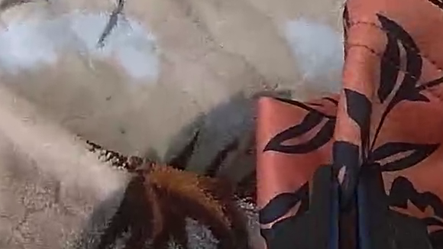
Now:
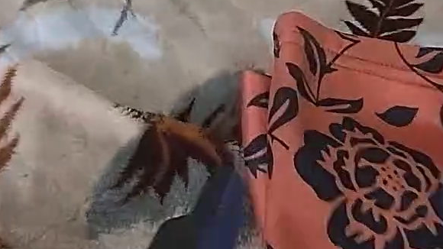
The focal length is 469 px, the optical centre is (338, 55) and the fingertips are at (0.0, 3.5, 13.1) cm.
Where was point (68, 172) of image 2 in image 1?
[35, 233]
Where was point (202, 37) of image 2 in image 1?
[211, 47]
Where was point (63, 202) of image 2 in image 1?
out of view
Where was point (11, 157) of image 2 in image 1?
out of view
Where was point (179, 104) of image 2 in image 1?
[178, 139]
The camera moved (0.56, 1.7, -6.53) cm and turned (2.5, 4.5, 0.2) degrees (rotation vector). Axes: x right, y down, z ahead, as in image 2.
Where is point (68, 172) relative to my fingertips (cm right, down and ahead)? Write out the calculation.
Same point in image 1: (35, 233)
Lens distortion: too large to triangulate
Depth: about 19.1 cm
Right of the camera: about -12.8 cm
Down from the camera: about 5.5 cm
From the fingertips = (right, down, depth) - fingertips = (-12.8, 5.5, 19.1) - (0.0, 3.5, 13.1) = (-12.8, 2.0, 6.0) cm
Would the fingertips close on that exact spot? no
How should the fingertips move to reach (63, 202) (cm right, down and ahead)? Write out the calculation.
Same point in image 1: out of view, so can't triangulate
Depth: about 18.0 cm
Right of the camera: about -12.5 cm
Down from the camera: about 6.7 cm
From the fingertips = (right, down, depth) - fingertips = (-12.5, 6.7, 18.0) - (0.0, 3.5, 13.1) = (-12.5, 3.2, 4.9) cm
Would the fingertips close on that exact spot? no
